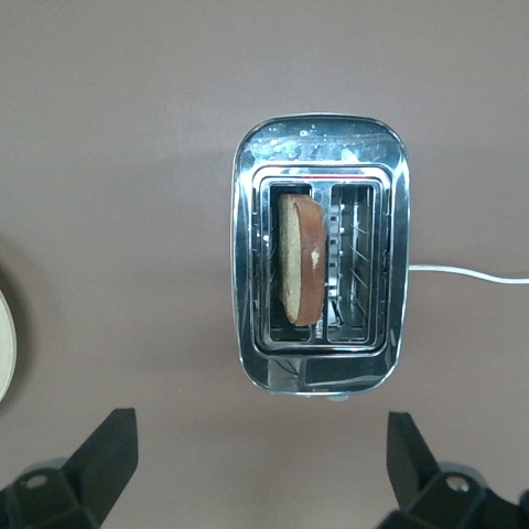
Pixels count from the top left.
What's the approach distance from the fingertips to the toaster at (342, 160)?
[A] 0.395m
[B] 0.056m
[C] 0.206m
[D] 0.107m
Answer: [C]
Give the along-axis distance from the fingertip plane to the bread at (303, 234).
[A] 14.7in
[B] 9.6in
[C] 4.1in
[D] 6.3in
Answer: [D]
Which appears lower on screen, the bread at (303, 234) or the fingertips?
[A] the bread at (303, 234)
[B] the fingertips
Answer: [B]
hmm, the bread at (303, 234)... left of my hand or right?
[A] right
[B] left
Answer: [A]
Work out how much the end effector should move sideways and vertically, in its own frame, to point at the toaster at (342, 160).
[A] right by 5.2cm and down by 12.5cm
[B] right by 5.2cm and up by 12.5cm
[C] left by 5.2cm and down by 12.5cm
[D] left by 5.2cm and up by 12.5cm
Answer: [B]
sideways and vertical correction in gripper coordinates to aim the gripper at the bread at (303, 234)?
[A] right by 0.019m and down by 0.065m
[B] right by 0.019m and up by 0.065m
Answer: [B]
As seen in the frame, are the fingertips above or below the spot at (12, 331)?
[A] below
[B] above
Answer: [A]
